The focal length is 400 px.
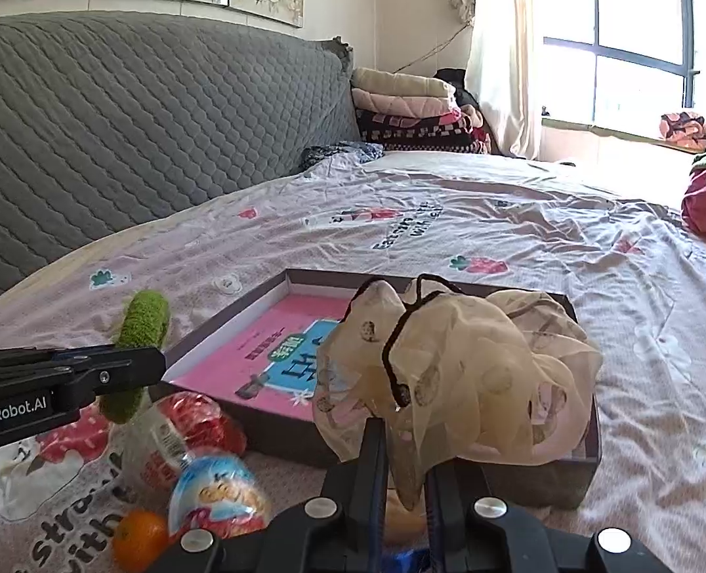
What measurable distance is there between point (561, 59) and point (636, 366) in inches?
138.46

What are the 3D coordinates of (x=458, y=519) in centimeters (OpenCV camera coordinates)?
(2.1, 4.9, 7.3)

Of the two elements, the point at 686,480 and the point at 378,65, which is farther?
the point at 378,65

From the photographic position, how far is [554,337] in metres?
0.117

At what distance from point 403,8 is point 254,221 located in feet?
8.640

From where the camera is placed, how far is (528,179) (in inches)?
45.66

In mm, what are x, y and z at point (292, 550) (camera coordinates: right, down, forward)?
(-13, 48, 62)

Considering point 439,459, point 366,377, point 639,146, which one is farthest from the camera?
point 639,146

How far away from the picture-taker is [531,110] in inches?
91.57

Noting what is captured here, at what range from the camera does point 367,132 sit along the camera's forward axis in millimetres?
1989

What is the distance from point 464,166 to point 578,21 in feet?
8.737

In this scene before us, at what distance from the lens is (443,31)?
239.3cm

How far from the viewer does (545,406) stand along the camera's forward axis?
0.320 feet

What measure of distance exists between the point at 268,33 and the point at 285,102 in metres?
0.315

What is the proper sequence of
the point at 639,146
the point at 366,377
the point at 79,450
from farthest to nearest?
1. the point at 639,146
2. the point at 79,450
3. the point at 366,377

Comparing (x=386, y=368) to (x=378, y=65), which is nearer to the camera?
(x=386, y=368)

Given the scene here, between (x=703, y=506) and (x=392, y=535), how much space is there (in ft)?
0.632

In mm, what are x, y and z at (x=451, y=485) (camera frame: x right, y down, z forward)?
(23, 48, 86)

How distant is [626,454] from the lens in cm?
19.7

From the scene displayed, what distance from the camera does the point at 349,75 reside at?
184.3cm

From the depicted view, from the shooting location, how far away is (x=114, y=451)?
0.762 feet

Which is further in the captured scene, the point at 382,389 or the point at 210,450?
the point at 210,450

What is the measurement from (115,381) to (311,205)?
668 mm
